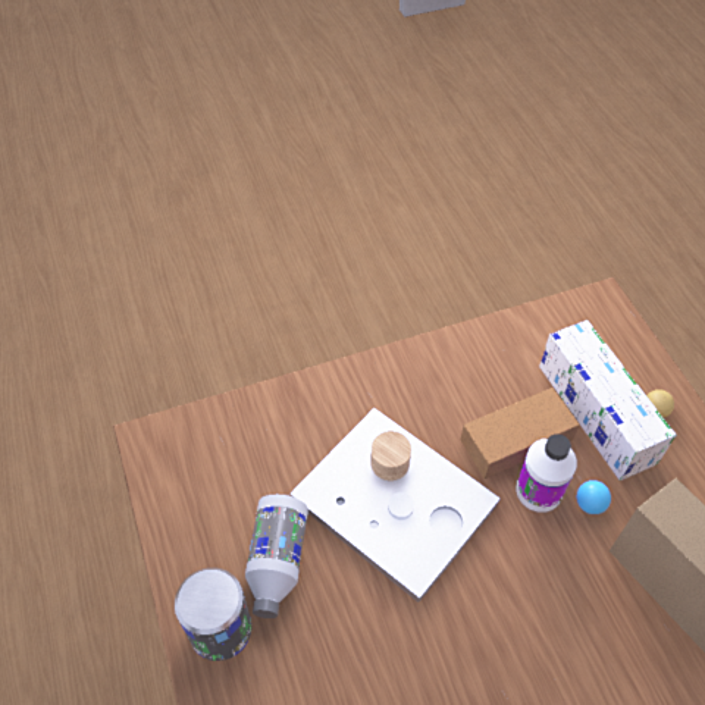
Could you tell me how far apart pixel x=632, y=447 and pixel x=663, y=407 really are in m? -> 0.123
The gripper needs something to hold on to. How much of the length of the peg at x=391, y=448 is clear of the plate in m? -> 0.039
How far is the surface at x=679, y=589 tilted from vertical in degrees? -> 0
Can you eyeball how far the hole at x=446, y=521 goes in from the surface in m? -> 0.010
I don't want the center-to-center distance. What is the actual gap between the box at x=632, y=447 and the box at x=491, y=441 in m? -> 0.023
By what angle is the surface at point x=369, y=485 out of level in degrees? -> 0
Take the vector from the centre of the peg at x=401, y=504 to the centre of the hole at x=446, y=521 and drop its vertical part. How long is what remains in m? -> 0.060
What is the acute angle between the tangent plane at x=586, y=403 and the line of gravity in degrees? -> 0
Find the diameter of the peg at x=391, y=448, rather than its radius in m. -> 0.054
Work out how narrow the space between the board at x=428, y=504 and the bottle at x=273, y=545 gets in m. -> 0.006
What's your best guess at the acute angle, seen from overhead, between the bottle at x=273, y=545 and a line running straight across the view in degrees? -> 84
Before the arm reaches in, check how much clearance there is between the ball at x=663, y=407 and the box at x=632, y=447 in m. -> 0.028
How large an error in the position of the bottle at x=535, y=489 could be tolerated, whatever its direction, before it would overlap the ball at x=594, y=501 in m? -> 0.016
